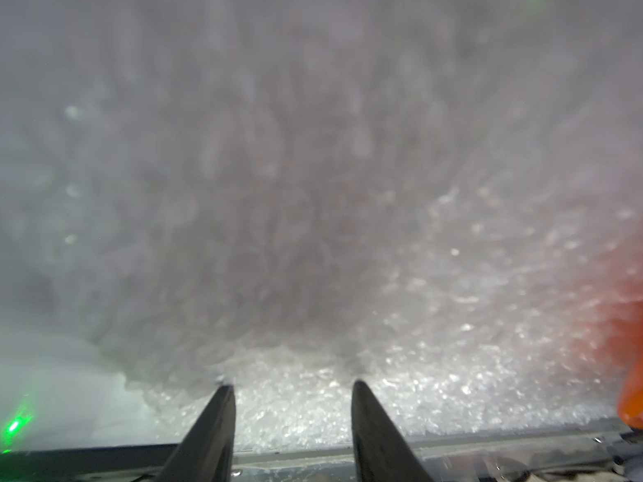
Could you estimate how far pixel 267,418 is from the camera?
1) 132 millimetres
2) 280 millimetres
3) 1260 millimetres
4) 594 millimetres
1
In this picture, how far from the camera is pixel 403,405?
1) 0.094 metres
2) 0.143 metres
2
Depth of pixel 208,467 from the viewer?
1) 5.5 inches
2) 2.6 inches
2
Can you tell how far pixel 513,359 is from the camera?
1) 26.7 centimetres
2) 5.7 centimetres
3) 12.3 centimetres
3
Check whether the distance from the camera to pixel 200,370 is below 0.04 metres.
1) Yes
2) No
2
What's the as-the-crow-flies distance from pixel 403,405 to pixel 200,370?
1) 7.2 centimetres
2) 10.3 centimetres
2
